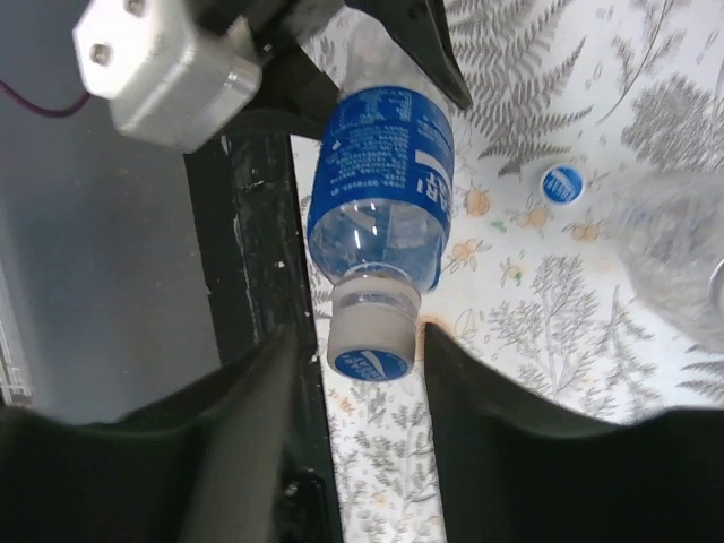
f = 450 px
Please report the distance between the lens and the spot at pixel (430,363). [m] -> 0.127 metres.
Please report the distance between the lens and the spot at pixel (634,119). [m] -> 0.281 metres.
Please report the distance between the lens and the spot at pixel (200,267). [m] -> 0.458 metres.
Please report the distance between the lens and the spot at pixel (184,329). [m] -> 0.487 metres.
